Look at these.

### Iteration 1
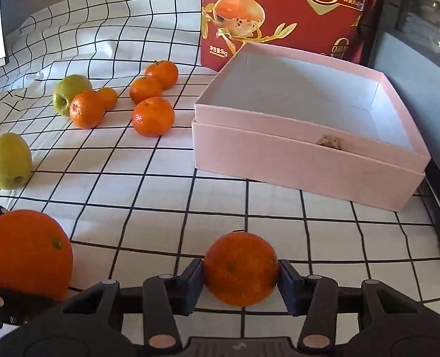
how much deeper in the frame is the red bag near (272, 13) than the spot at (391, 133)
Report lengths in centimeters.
5.5
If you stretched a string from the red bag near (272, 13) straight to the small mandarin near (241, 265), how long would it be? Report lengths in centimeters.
32.7
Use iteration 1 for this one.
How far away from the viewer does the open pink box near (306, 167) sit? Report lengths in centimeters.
20.2

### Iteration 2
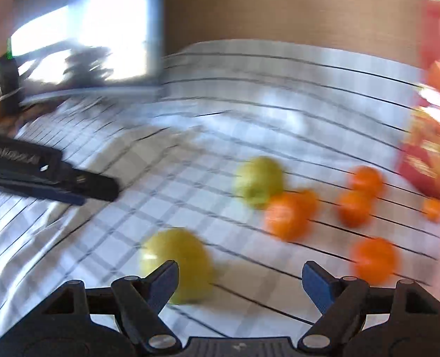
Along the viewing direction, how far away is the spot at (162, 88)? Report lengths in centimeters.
38.8
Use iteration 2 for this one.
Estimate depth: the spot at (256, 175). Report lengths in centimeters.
26.5
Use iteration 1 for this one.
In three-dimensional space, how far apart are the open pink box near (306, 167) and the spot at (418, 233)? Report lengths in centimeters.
12.6

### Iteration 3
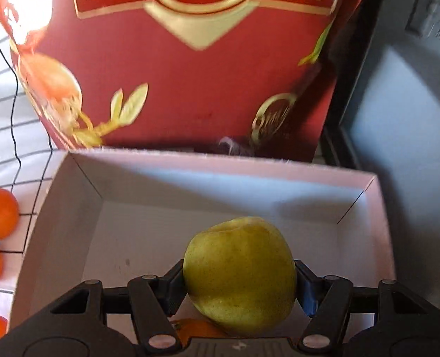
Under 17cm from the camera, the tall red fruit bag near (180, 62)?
yes

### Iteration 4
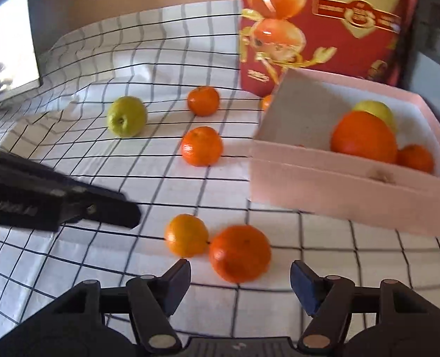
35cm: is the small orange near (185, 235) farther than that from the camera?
no
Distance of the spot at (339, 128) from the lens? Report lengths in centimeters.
23.8
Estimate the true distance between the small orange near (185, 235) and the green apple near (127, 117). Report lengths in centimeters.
20.1

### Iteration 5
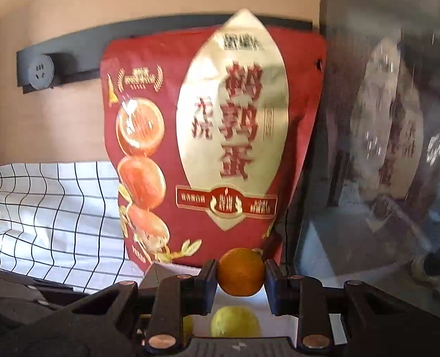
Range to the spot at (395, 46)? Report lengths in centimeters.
13.8
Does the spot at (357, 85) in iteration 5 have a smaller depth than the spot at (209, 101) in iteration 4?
yes
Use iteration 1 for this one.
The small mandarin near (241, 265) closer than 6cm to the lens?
no
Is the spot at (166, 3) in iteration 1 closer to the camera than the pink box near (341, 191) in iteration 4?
no
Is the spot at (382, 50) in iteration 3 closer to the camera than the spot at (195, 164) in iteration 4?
yes
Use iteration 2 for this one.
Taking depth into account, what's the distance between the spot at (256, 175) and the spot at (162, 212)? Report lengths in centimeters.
12.2
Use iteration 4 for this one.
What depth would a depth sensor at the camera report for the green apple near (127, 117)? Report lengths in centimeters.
31.7
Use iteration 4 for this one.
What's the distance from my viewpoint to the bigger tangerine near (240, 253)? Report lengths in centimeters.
16.4
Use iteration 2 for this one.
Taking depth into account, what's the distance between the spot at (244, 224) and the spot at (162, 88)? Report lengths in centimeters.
25.0
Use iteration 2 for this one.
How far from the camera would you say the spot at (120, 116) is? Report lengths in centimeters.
54.1
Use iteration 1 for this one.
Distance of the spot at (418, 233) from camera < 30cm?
yes
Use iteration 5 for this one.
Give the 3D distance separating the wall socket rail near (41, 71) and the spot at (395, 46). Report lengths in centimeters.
45.5
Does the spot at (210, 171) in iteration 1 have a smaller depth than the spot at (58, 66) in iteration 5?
yes
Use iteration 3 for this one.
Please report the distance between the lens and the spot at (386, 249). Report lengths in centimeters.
10.9
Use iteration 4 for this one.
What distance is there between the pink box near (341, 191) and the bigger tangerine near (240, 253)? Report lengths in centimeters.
9.8
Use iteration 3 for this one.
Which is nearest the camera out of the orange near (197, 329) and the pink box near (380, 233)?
orange
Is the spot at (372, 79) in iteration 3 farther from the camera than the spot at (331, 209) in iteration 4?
no
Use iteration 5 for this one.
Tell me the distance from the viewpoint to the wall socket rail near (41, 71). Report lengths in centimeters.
31.9
